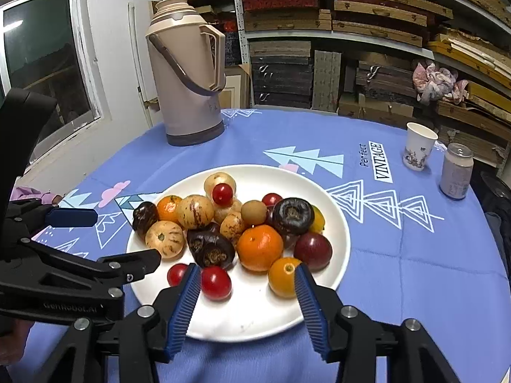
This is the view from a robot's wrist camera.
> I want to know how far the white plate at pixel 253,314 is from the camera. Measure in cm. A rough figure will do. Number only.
20
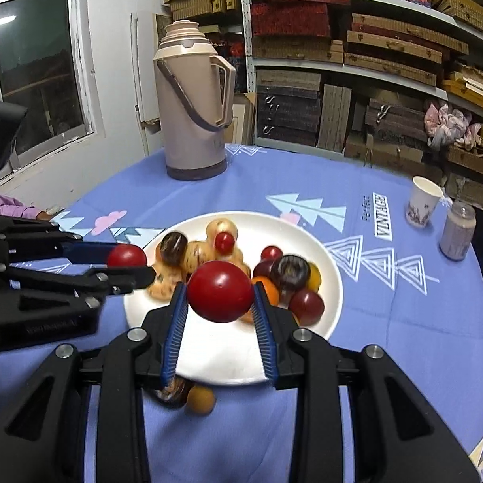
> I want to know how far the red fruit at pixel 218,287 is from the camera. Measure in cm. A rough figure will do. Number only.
11
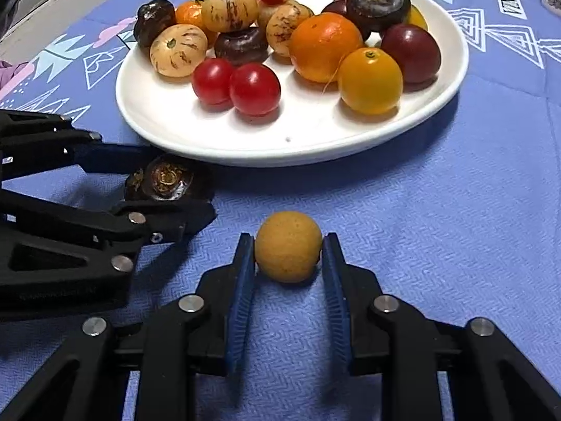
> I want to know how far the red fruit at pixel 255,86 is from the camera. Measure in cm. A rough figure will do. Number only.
18
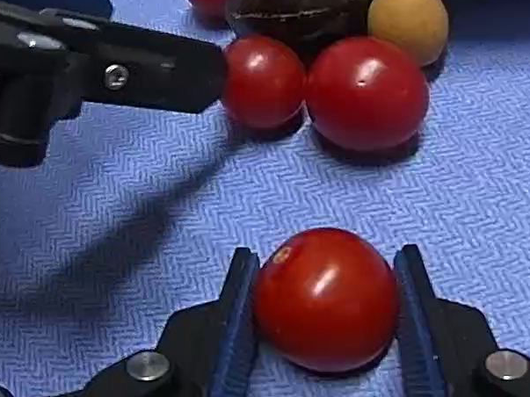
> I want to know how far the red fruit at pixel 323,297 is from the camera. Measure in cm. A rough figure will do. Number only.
10
